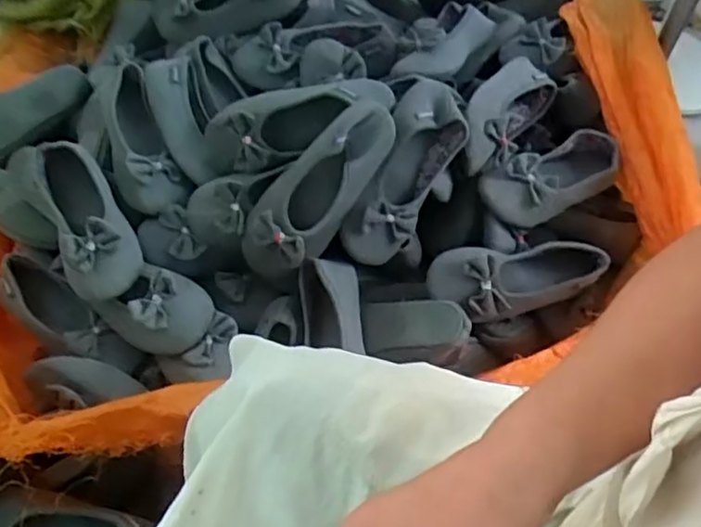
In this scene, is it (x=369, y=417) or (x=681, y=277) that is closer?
(x=681, y=277)

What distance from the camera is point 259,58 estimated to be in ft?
3.194

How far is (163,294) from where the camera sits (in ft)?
2.517

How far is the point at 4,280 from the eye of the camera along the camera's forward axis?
0.844 m

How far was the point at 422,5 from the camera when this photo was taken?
51.14 inches

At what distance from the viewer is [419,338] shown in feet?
2.396

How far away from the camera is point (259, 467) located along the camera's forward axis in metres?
0.428

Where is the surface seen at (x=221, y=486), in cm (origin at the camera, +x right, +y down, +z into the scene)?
(-8.6, 14.9, 42.2)

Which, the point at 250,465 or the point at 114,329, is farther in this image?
the point at 114,329

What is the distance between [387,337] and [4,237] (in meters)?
0.635

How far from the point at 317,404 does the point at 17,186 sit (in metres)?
0.744

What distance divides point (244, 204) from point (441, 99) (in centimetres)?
29.6

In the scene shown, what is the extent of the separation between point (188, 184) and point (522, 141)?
0.519 metres

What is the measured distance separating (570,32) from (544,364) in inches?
24.07

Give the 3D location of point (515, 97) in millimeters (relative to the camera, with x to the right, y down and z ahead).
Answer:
(244, -245, 938)

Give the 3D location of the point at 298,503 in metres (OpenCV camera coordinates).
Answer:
(-0.035, 0.162, 0.427)

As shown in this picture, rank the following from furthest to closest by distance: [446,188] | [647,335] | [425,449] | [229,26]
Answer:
1. [229,26]
2. [446,188]
3. [425,449]
4. [647,335]

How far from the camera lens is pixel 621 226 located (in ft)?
3.012

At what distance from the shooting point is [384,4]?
1266 mm

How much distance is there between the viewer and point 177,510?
409 mm

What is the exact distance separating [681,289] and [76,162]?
757 millimetres

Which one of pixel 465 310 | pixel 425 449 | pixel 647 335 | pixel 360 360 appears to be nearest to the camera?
pixel 647 335
